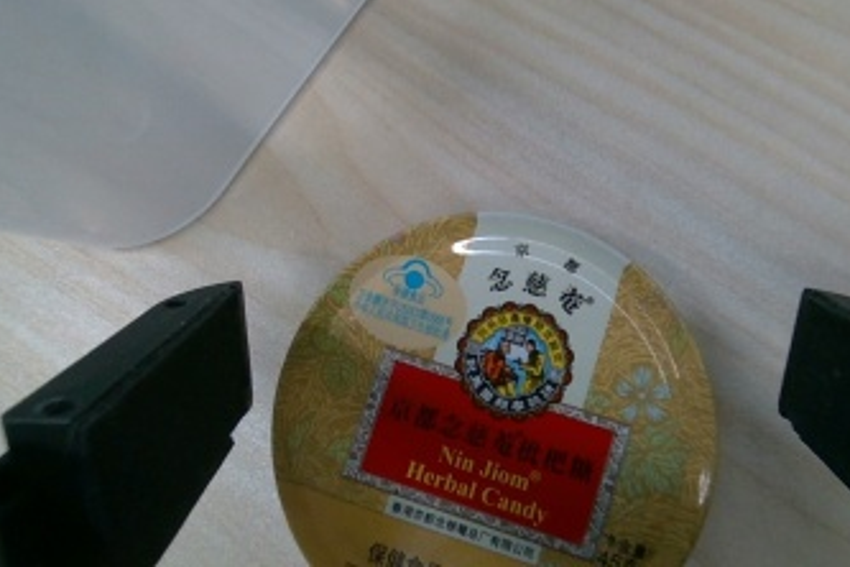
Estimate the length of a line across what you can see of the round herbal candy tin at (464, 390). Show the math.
Actual size ≈ 6.8 cm
Endpoints: (279, 390), (708, 390)
Size in the image = 708 - 279 = 429 px
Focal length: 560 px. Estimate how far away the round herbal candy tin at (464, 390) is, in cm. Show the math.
Depth = focal length · actual size / size in the image = 560 · 6.8 / 429 = 8.9 cm
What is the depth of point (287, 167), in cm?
11.8
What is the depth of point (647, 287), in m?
0.089
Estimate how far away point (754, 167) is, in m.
0.114
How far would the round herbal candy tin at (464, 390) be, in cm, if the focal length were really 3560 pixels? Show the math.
Depth = focal length · actual size / size in the image = 3560 · 6.8 / 429 = 56.4 cm
